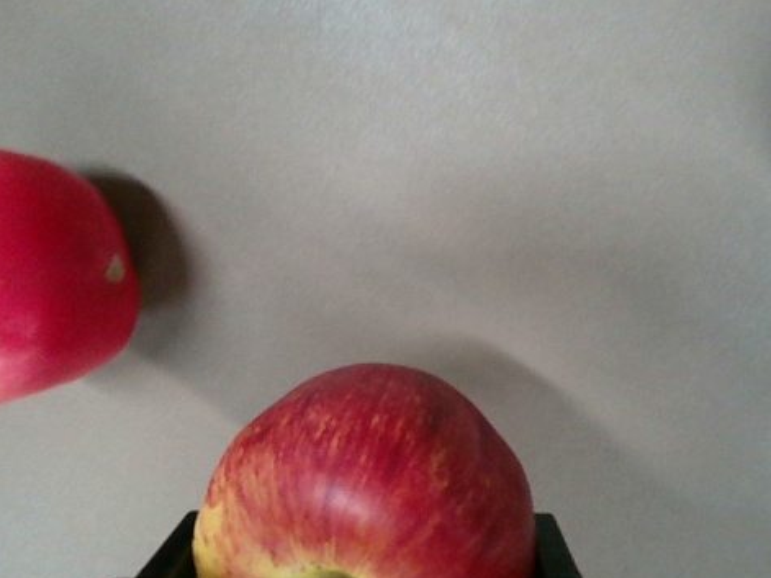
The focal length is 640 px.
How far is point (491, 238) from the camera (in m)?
0.19
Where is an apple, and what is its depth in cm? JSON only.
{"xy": [365, 524], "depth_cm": 11.4}
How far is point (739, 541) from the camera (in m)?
0.20
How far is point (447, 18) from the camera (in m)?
0.18
